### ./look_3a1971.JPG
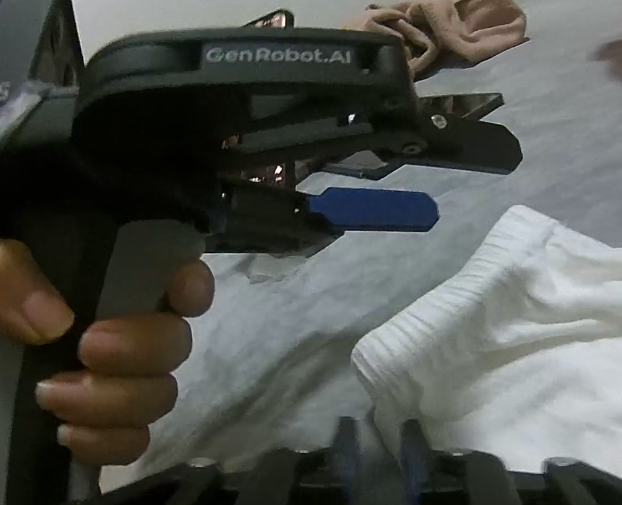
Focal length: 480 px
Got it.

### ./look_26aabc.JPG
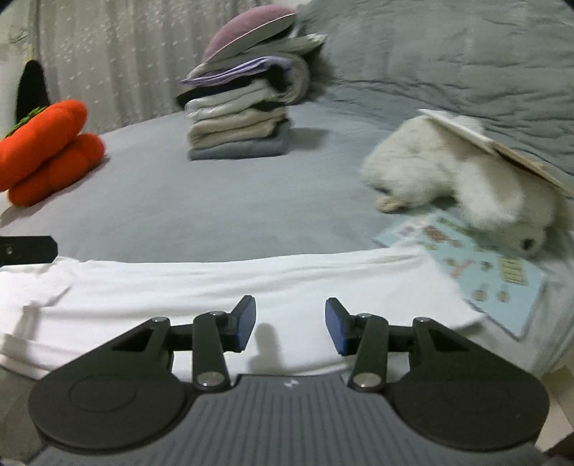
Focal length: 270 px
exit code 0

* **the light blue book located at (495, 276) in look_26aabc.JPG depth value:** 18.2 centimeters
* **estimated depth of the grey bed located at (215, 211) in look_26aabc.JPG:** 32.5 centimeters
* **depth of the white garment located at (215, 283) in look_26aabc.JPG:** 21.2 centimeters
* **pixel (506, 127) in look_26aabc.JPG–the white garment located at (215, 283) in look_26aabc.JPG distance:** 51.6 centimeters
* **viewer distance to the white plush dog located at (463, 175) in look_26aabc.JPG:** 21.8 centimeters
